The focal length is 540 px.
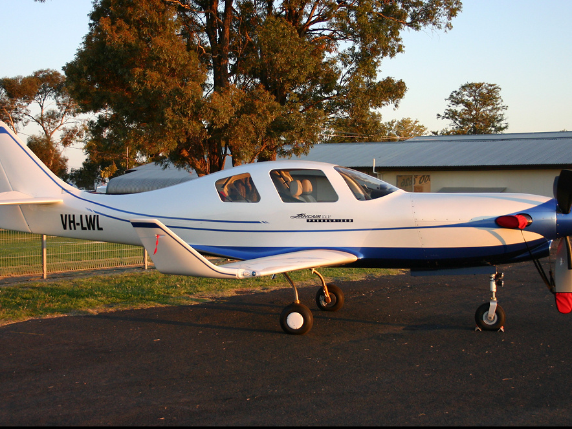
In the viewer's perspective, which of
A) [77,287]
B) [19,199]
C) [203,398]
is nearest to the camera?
[203,398]

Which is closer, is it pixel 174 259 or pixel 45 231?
pixel 174 259

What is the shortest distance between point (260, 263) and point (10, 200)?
413 centimetres

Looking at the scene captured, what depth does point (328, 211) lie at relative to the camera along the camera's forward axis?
7515mm

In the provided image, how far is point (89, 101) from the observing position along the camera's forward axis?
1466cm

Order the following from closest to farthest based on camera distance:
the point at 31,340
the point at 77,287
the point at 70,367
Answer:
1. the point at 70,367
2. the point at 31,340
3. the point at 77,287

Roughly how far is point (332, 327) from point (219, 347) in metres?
1.78

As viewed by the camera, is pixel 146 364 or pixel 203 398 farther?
pixel 146 364

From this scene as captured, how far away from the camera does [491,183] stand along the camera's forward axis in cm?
2538

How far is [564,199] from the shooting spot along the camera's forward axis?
6.85 meters

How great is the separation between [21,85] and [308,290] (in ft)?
185

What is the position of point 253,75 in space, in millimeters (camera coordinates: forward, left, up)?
(14739, 895, 3805)

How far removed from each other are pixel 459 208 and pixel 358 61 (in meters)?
9.11

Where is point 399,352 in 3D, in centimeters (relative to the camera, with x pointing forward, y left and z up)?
(629, -132, -161)

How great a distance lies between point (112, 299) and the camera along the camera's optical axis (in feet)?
31.5

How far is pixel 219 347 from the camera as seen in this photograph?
6649mm

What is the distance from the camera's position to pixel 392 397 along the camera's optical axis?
482 cm

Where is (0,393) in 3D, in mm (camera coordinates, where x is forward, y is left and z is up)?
(4989, 2660, -1663)

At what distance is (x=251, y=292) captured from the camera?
10457 mm

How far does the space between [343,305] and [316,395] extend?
4.11 m

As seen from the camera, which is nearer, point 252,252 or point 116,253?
point 252,252

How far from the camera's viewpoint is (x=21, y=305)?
903 centimetres

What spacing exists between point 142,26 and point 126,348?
391 inches
